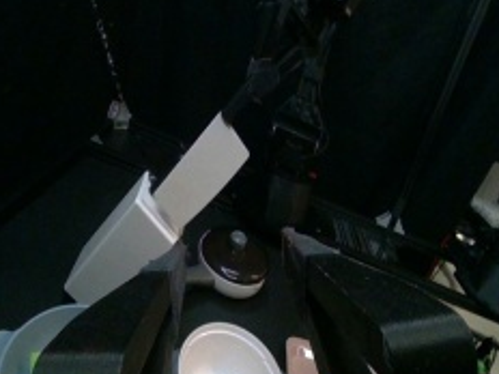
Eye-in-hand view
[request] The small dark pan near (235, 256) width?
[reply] Probably around 11.5 centimetres.
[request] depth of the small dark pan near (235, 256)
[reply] 56.3 centimetres, roughly.
